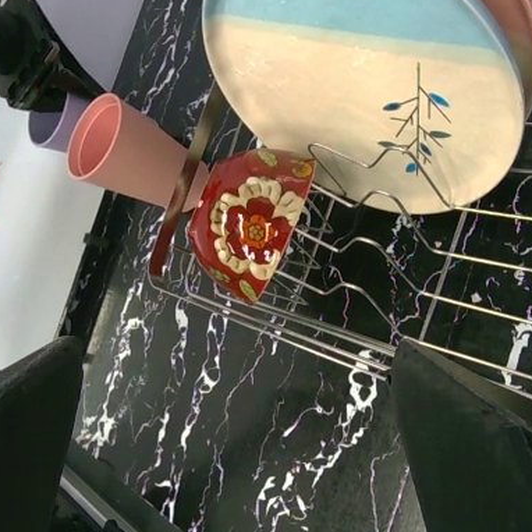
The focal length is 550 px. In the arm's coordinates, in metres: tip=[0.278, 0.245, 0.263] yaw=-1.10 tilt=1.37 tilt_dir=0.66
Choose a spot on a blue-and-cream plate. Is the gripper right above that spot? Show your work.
Blue-and-cream plate: pixel (350, 46)
Spot straight below the gripper: (525, 443)
Gap right in the image ≈ -0.002 m
Gap up in the image ≈ 0.199 m
Image right, in the arm's axes = (cos(yaw), sin(yaw)) = (cos(-1.10), sin(-1.10)) = (0.454, -0.891)
Image up, in the arm's axes = (-sin(yaw), cos(yaw)) = (0.891, 0.454)
Move = gap right * image right + gap up * image up = -0.002 * (0.454, -0.891) + 0.199 * (0.891, 0.454) = (0.176, 0.092) m
Target = tip + move = (0.278, 0.245) + (0.176, 0.092) = (0.454, 0.337) m
Length of the move = sqrt(0.176^2 + 0.092^2) = 0.199 m
Lined up (within 0.02 m)? 0.199 >= 0.02, so no
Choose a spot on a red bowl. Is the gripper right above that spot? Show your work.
Red bowl: pixel (241, 226)
Spot straight below the gripper: (525, 443)
Gap right in the image ≈ -0.104 m
Gap up in the image ≈ 0.134 m
Image right, in the arm's axes = (cos(yaw), sin(yaw)) = (cos(-1.10), sin(-1.10)) = (0.454, -0.891)
Image up, in the arm's axes = (-sin(yaw), cos(yaw)) = (0.891, 0.454)
Move = gap right * image right + gap up * image up = -0.104 * (0.454, -0.891) + 0.134 * (0.891, 0.454) = (0.072, 0.153) m
Target = tip + move = (0.278, 0.245) + (0.072, 0.153) = (0.350, 0.398) m
Length of the move = sqrt(0.072^2 + 0.153^2) = 0.169 m
Lined up (within 0.02 m)? 0.169 >= 0.02, so no
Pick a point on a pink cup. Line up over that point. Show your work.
Pink cup: pixel (121, 151)
Spot straight below the gripper: (525, 443)
Gap right in the image ≈ -0.244 m
Gap up in the image ≈ 0.266 m
Image right, in the arm's axes = (cos(yaw), sin(yaw)) = (cos(-1.10), sin(-1.10)) = (0.454, -0.891)
Image up, in the arm's axes = (-sin(yaw), cos(yaw)) = (0.891, 0.454)
Move = gap right * image right + gap up * image up = -0.244 * (0.454, -0.891) + 0.266 * (0.891, 0.454) = (0.126, 0.338) m
Target = tip + move = (0.278, 0.245) + (0.126, 0.338) = (0.404, 0.583) m
Length of the move = sqrt(0.126^2 + 0.338^2) = 0.361 m
Lined up before moving (within 0.02 m)? 0.361 >= 0.02, so no
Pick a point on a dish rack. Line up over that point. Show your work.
Dish rack: pixel (307, 295)
Spot straight below the gripper: (525, 443)
Gap right in the image ≈ -0.141 m
Gap up in the image ≈ 0.133 m
Image right, in the arm's axes = (cos(yaw), sin(yaw)) = (cos(-1.10), sin(-1.10)) = (0.454, -0.891)
Image up, in the arm's axes = (-sin(yaw), cos(yaw)) = (0.891, 0.454)
Move = gap right * image right + gap up * image up = -0.141 * (0.454, -0.891) + 0.133 * (0.891, 0.454) = (0.054, 0.186) m
Target = tip + move = (0.278, 0.245) + (0.054, 0.186) = (0.332, 0.431) m
Length of the move = sqrt(0.054^2 + 0.186^2) = 0.194 m
Lined up before moving (within 0.02 m)? 0.194 >= 0.02, so no
